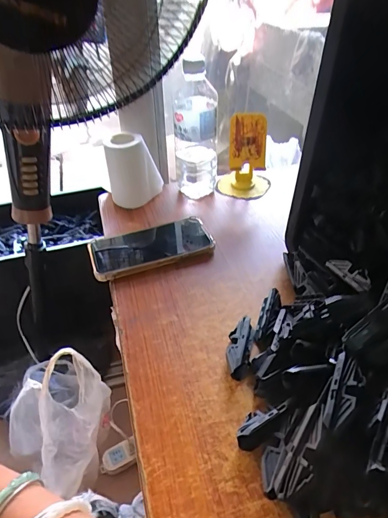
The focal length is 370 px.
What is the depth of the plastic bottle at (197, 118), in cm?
61.6
